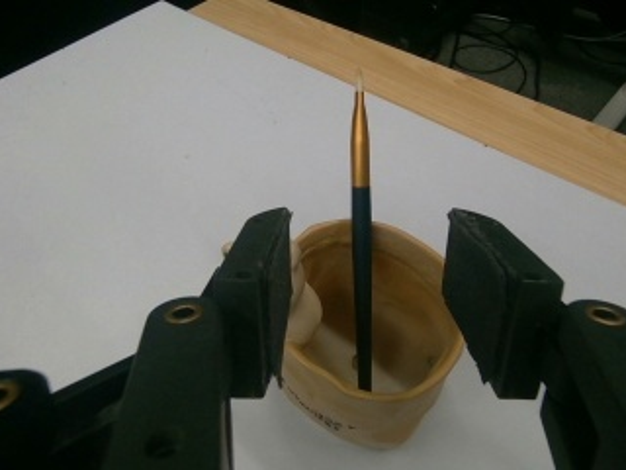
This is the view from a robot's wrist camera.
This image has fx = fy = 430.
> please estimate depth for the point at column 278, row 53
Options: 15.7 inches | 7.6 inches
15.7 inches
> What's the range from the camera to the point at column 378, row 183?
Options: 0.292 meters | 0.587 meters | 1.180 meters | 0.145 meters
0.292 meters
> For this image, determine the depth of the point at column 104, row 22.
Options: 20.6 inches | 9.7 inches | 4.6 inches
20.6 inches
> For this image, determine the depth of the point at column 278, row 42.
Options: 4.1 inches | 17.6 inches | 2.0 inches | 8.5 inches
17.6 inches
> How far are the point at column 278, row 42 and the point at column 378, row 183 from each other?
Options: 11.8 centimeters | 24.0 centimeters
24.0 centimeters
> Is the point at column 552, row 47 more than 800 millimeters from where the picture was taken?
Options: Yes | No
Yes
